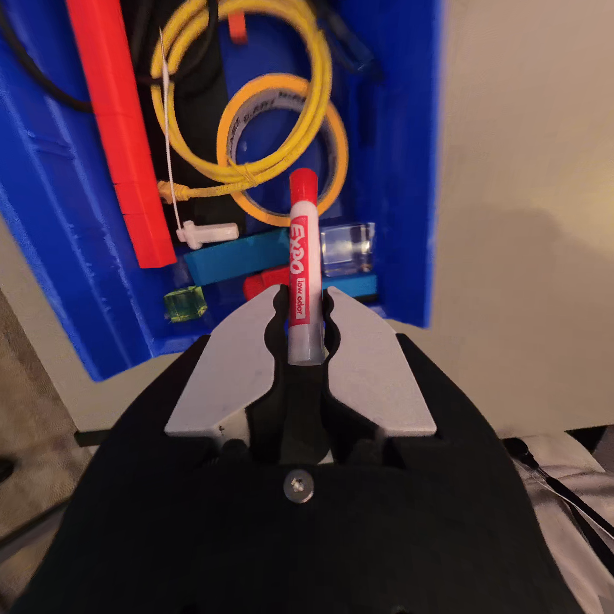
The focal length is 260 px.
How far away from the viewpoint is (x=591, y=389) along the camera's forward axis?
12.46 inches

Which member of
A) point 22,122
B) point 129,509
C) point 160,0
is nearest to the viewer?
point 129,509

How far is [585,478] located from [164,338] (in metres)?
0.595

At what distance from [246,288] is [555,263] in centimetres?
30.5

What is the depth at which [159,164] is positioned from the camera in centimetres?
20.7

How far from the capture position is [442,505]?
4.7 cm

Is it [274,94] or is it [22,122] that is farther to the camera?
[274,94]

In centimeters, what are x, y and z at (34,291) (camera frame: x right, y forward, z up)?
(-25.2, 23.8, 1.5)

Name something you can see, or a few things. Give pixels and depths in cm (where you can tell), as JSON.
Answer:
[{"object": "long red bar", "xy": [116, 133], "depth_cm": 16.6}, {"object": "green cube", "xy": [184, 304], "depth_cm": 22.7}, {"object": "clear cube", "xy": [347, 249]}, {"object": "yellow tape roll", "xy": [339, 149], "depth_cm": 18.8}, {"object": "coiled yellow cable", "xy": [318, 99]}, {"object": "blue block", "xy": [232, 257], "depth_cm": 22.1}]

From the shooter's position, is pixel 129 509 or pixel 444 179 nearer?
pixel 129 509

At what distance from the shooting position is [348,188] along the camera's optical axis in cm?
22.1

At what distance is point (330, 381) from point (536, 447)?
0.524 meters

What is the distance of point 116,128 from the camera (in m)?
0.165

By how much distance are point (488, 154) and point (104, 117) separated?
290 millimetres

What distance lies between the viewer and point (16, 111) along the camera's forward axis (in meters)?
0.131

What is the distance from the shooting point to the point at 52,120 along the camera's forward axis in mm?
149

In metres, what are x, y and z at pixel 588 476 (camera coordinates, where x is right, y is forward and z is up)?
(0.416, 0.380, -0.250)

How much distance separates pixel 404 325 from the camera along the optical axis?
27.3 centimetres
